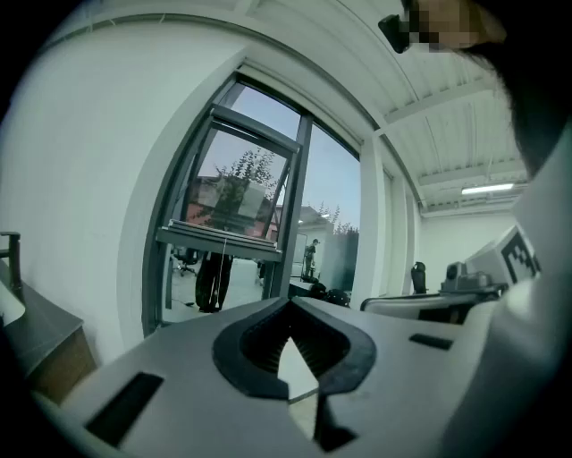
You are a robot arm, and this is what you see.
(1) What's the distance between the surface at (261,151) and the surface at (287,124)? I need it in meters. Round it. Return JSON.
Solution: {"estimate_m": 0.51}
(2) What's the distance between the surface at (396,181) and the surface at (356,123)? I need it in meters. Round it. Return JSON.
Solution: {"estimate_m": 1.29}
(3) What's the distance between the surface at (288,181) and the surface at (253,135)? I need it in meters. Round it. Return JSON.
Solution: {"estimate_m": 0.43}
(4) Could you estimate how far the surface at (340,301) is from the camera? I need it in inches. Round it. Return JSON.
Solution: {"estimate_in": 40}
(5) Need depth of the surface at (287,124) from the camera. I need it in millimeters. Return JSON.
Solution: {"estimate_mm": 1116}
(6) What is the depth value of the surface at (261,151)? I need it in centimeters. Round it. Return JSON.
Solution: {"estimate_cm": 92}
